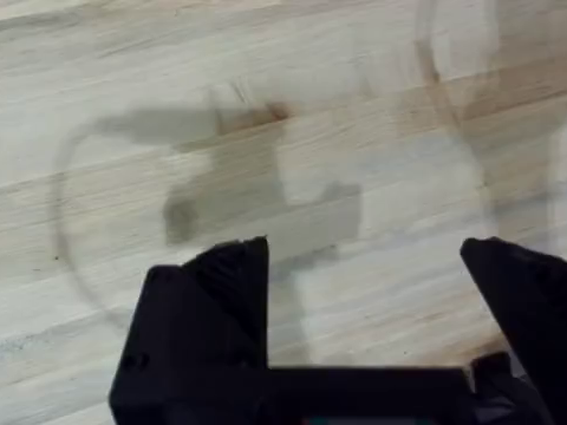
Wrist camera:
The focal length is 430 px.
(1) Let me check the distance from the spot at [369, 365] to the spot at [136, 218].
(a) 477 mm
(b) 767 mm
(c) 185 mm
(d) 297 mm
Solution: d
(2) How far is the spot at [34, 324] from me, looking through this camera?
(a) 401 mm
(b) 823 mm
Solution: a
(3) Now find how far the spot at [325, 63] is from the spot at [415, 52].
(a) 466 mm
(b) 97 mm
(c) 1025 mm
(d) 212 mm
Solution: b
